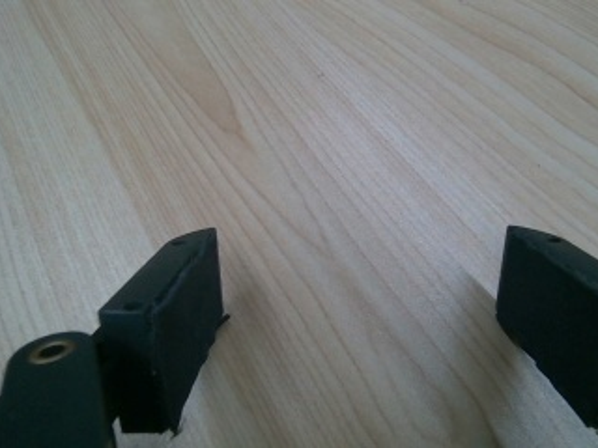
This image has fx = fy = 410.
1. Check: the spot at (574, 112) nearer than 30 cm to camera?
Yep
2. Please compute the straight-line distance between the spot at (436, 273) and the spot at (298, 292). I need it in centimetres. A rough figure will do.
4
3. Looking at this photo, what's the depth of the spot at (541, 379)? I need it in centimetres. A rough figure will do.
9
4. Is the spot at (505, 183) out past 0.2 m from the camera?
Nope
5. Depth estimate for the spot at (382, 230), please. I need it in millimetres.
114
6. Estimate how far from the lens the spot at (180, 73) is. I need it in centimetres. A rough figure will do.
15
